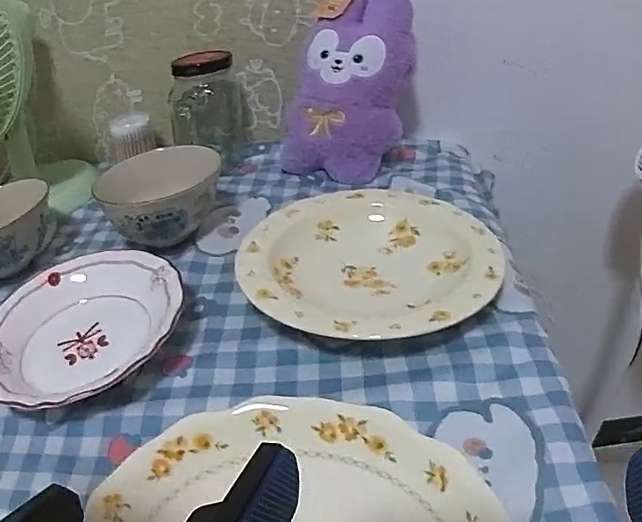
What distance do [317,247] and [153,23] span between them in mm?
401

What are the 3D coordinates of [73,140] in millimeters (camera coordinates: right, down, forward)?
(-362, -173, 706)

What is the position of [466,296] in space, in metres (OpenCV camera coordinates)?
(0.099, 0.024, 0.359)

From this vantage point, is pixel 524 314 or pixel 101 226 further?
pixel 101 226

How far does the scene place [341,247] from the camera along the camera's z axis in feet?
1.52

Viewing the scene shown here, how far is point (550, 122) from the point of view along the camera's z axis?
66.9cm

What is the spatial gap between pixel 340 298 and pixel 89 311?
21.1 centimetres

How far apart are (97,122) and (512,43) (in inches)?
21.95

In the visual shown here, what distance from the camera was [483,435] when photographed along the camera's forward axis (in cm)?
29.3

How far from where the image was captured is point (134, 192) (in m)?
0.52

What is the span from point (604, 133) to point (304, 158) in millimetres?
420

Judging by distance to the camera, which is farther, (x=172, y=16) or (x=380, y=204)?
(x=172, y=16)

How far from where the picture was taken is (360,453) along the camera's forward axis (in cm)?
26.7

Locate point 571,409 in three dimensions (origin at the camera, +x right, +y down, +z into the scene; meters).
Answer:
(0.154, 0.093, 0.302)

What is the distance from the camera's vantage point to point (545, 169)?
707 millimetres

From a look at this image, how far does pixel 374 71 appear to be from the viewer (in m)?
0.55

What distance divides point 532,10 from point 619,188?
1.002 ft

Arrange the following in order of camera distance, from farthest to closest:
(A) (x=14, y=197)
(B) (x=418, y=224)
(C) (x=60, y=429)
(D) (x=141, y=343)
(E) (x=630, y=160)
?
1. (E) (x=630, y=160)
2. (A) (x=14, y=197)
3. (B) (x=418, y=224)
4. (D) (x=141, y=343)
5. (C) (x=60, y=429)

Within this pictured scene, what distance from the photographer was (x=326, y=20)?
0.58m

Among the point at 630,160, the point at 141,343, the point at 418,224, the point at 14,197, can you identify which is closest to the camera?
the point at 141,343

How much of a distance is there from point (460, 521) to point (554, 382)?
0.14m

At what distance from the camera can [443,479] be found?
0.24m

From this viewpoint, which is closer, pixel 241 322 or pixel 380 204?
pixel 241 322
